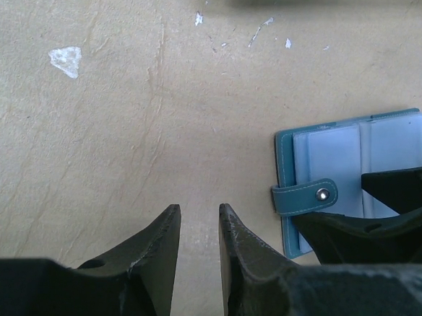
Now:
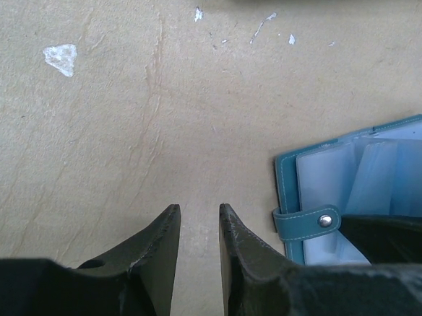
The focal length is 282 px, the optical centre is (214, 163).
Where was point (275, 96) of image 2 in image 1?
[272, 98]
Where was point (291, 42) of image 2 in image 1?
[287, 46]
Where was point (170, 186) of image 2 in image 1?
[172, 185]
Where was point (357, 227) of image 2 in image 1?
moved
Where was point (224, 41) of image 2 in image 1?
[223, 44]
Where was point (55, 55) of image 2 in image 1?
[60, 58]
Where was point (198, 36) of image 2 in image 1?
[198, 39]
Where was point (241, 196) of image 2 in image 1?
[240, 195]
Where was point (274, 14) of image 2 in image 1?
[271, 19]
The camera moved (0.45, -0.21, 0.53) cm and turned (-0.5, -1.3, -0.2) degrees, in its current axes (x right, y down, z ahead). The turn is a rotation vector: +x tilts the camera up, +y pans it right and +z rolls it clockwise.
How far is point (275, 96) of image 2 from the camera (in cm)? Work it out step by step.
Match in image 1: (272, 98)
Lens distortion: small
Corrected for the turn = (272, 98) rotated by (0.5, 1.3, 0.2) degrees = (279, 95)
Disparity in x = 279 - 275 = 4 px, too small to triangulate
Estimated depth ≈ 20.2 cm
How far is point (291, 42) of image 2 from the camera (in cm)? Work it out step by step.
Match in image 1: (287, 46)
Lens distortion: small
Corrected for the turn = (287, 46) rotated by (0.5, 1.3, 0.2) degrees = (295, 43)
Disparity in x = 295 - 291 = 4 px, too small to triangulate
Estimated depth ≈ 20.2 cm
